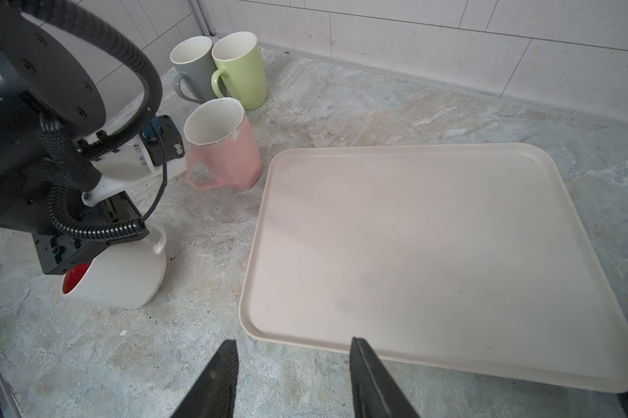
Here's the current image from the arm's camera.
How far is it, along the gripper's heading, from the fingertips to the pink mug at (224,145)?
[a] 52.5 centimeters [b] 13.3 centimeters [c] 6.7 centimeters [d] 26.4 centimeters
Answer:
d
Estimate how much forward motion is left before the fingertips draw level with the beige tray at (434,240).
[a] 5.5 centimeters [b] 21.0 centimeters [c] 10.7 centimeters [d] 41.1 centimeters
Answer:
b
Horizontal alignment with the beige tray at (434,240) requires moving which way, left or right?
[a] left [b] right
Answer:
b
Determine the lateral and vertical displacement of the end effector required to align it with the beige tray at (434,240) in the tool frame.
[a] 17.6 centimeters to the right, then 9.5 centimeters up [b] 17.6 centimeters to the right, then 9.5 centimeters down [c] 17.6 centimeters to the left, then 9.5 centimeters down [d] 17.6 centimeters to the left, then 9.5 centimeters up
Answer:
b
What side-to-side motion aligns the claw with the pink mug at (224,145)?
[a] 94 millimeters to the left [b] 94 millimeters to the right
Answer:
a
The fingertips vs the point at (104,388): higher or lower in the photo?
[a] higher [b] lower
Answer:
a
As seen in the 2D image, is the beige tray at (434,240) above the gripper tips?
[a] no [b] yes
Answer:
b
